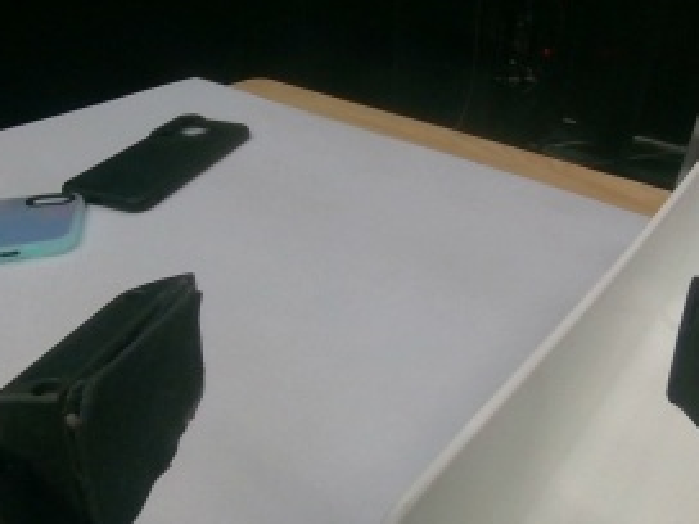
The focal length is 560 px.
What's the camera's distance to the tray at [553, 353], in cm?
Roughly 15.4 cm from the viewpoint.

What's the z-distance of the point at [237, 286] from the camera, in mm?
It's about 335 mm away.

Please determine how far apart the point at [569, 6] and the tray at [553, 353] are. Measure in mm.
They're about 2052 mm apart.

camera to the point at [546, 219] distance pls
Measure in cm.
About 39.2 cm.

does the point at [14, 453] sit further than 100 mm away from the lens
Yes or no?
No

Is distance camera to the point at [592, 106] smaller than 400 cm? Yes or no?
Yes

